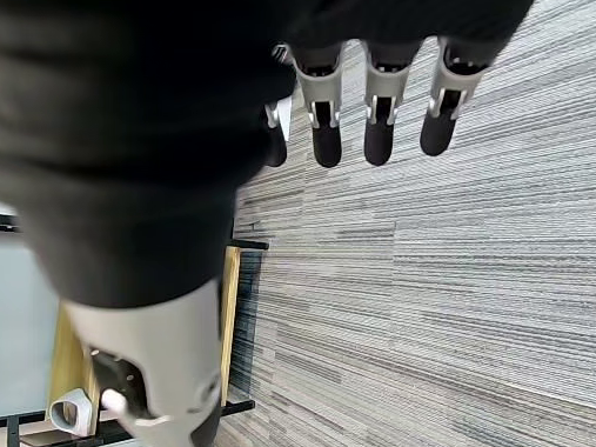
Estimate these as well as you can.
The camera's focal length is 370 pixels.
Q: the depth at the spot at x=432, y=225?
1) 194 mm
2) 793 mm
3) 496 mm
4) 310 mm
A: 2) 793 mm
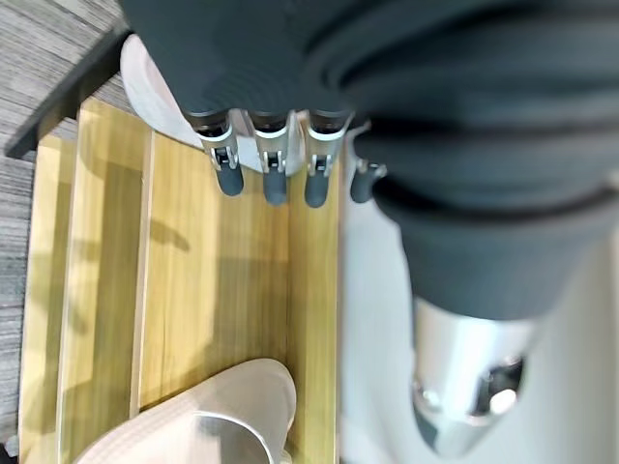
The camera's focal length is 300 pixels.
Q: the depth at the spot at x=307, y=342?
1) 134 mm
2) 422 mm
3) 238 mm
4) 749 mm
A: 2) 422 mm
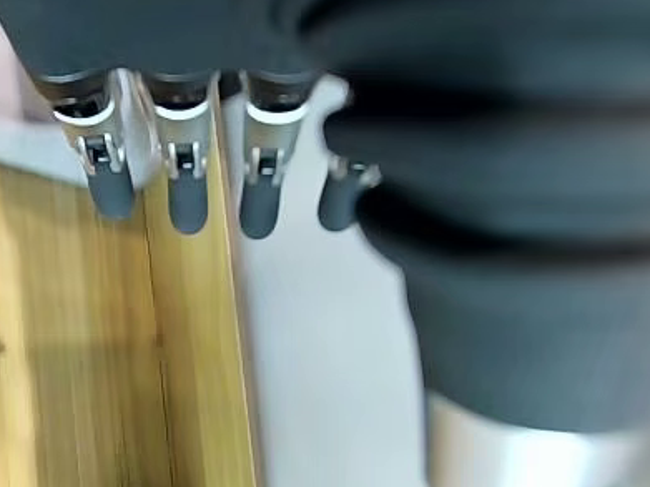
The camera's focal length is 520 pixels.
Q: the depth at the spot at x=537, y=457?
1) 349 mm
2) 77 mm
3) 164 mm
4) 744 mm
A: 2) 77 mm
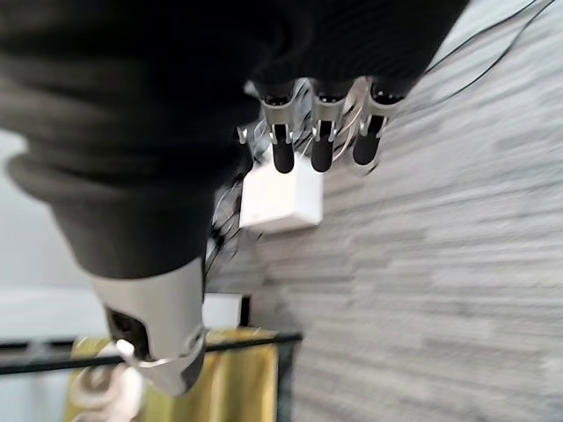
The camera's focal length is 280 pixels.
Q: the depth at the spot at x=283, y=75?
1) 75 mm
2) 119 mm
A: 1) 75 mm
